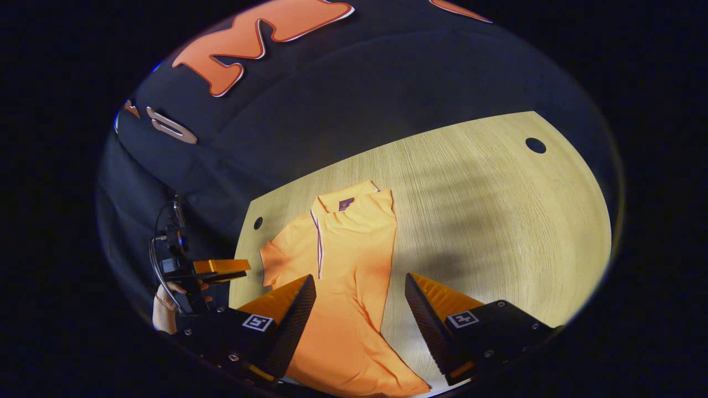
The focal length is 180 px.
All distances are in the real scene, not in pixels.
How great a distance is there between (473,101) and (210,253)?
1341 millimetres

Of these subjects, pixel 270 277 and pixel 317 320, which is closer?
pixel 317 320

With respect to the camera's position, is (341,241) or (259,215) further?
(259,215)

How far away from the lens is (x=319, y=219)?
0.396 meters

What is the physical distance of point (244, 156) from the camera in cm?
44.7

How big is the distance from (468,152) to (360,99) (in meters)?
0.257

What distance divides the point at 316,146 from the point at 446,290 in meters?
0.453

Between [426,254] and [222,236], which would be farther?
[222,236]

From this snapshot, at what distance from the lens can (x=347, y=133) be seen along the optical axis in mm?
404

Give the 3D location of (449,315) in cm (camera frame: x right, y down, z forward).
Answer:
(5.3, 7.1, 7.0)

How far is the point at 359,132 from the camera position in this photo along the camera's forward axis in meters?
0.401

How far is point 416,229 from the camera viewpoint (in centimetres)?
27.9

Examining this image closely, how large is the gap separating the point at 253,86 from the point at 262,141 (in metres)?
0.187

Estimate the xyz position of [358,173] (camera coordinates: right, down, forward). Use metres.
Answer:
(0.008, -0.086, 0.435)

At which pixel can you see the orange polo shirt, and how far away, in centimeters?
[348, 265], 30.2 centimeters

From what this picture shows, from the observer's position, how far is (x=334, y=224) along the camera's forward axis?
0.366 m

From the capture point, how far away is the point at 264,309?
81 millimetres

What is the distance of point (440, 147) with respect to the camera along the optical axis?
0.351m
